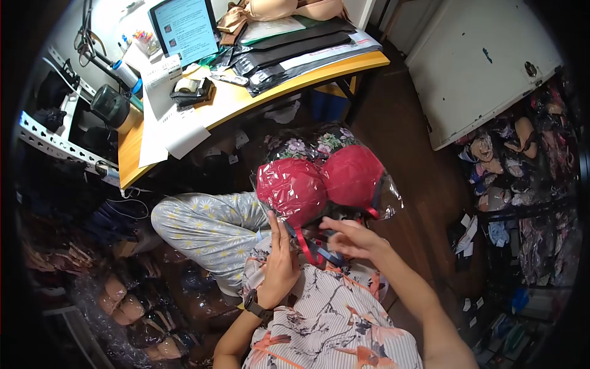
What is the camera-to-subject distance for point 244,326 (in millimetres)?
269

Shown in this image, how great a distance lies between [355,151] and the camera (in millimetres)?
445

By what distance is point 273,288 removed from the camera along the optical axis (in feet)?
0.977

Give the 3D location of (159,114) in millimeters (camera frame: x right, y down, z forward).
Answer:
(-347, -174, 334)

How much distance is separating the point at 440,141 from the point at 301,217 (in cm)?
116.7

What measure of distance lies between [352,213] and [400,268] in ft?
0.594

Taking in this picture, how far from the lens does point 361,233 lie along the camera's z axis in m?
0.322

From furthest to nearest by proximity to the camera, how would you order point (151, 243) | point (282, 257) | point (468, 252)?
point (468, 252)
point (151, 243)
point (282, 257)

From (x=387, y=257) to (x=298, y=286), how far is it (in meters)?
0.186

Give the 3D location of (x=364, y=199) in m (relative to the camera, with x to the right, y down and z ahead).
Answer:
(0.133, 0.028, 0.389)

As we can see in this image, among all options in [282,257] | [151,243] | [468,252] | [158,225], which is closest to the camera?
[282,257]

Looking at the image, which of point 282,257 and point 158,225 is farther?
point 158,225

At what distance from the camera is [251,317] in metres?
0.275

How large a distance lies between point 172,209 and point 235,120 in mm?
722

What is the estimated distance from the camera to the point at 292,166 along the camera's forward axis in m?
0.412

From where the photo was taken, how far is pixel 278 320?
9.93 inches

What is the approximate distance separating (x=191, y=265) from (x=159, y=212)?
427mm

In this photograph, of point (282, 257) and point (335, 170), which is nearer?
point (282, 257)

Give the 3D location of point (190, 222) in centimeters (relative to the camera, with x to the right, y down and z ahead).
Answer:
(-27.3, 8.8, 39.8)

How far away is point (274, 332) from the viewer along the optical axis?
22.2cm

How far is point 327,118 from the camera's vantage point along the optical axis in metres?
0.904

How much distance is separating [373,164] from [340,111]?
1.778 feet
